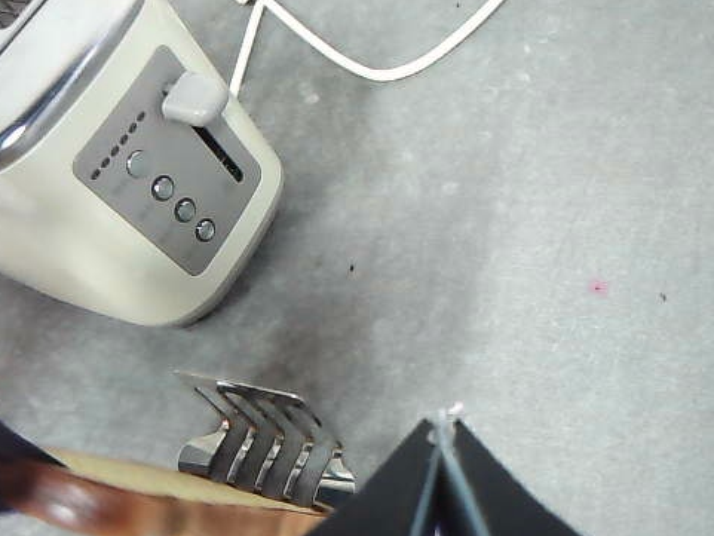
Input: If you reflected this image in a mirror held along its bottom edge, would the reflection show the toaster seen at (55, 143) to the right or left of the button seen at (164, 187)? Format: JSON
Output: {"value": "left"}
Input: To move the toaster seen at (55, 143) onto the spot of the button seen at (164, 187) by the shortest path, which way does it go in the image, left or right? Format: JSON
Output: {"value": "right"}
